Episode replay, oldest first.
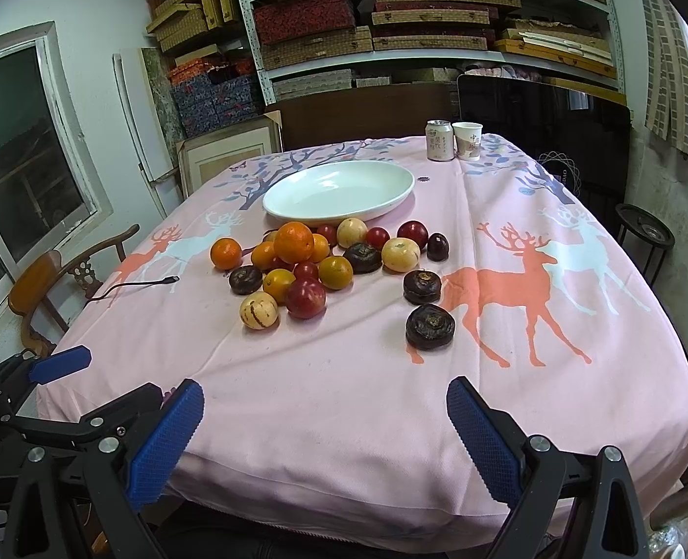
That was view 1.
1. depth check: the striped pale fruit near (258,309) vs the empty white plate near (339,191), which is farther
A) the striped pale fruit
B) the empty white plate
B
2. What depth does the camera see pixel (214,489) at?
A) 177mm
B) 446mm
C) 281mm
A
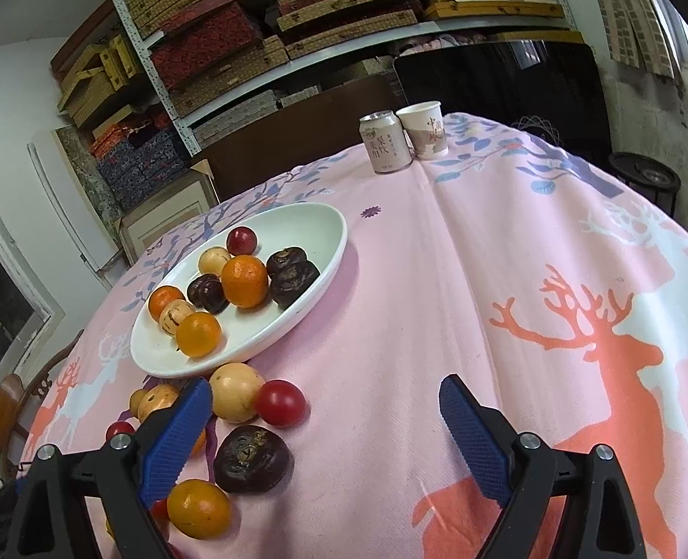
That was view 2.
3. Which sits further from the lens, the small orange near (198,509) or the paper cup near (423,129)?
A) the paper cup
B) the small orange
A
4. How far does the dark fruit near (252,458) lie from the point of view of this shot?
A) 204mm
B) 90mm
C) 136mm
C
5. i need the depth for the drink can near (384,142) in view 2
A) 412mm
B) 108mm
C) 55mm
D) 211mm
A
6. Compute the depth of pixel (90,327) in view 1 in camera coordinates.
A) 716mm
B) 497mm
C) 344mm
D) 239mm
C
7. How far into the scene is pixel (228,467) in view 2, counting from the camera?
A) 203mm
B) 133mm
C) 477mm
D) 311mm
B
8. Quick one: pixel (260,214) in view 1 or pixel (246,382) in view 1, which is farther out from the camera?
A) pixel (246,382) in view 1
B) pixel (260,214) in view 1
B
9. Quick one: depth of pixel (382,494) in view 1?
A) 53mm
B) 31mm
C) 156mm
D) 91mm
C
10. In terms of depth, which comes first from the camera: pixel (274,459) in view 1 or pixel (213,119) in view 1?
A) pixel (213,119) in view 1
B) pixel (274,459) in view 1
B
